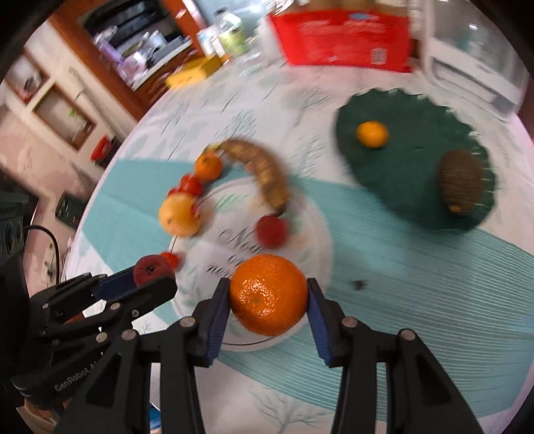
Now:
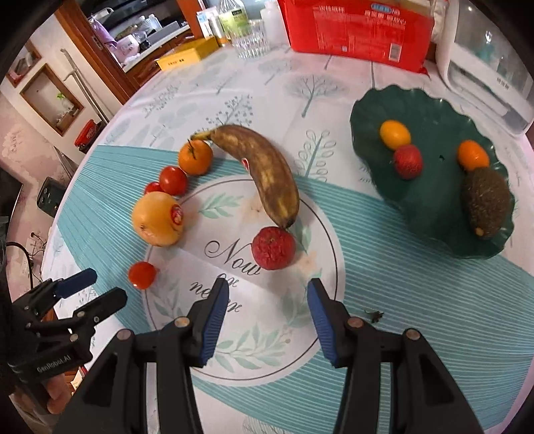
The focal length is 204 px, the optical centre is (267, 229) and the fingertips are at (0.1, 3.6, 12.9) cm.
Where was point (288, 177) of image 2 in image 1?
[281, 175]
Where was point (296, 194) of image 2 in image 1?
[288, 189]
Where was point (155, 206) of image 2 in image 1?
[178, 205]
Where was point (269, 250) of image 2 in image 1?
[267, 234]
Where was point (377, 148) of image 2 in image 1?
[357, 146]
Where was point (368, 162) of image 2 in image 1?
[349, 159]
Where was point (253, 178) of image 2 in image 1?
[256, 179]
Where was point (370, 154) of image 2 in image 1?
[351, 151]
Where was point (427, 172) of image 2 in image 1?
[404, 162]
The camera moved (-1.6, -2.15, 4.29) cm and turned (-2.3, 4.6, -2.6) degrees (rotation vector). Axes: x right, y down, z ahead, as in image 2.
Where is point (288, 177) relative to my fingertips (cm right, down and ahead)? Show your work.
In image 1: (281, 175)
Lens distortion: small
Without the rotation = (281, 175) rotated by (2.3, -4.6, 2.6) degrees = (267, 167)
Shift in x = 267 - 288 = -21 px
Pixels from centre = 267 - 267 = 0 px
Depth = (focal length * move right - pixels from centre * move ahead) / shift = (204 * (-1.6) - 0 * 4.29) / (-21) = (-326.4 - 0) / (-21) = -326.4 / (-21) = 15.5 cm
Right of the camera = (x - centre x) * depth / focal length = (288 - 267) * 15.5 / 204 = 1.6 cm
Down from the camera = (y - centre y) * depth / focal length = (177 - 229) * 15.5 / 204 = -4.0 cm
From the fingertips = (right, down, depth) - fingertips = (1.6, -4.0, 15.5) - (0.1, 3.6, 12.9) = (1.5, -7.6, 2.6) cm
Between the fingers? no
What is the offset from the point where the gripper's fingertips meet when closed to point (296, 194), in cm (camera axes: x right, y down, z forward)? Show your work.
In image 1: (288, 189)
Lens distortion: small
Without the rotation = (288, 189) rotated by (2.3, -4.6, 2.6) degrees = (274, 181)
Shift in x = 274 - 296 = -22 px
Pixels from centre = 274 - 267 = 7 px
Depth = (focal length * move right - pixels from centre * move ahead) / shift = (204 * (-1.6) - 7 * 4.29) / (-22) = (-326.4 - 30.03) / (-22) = -356.43 / (-22) = 16.2 cm
Right of the camera = (x - centre x) * depth / focal length = (296 - 267) * 16.2 / 204 = 2.3 cm
Down from the camera = (y - centre y) * depth / focal length = (194 - 229) * 16.2 / 204 = -2.8 cm
From the fingertips = (right, down, depth) - fingertips = (2.3, -2.8, 16.2) - (0.1, 3.6, 12.9) = (2.2, -6.4, 3.3) cm
Between the fingers? no
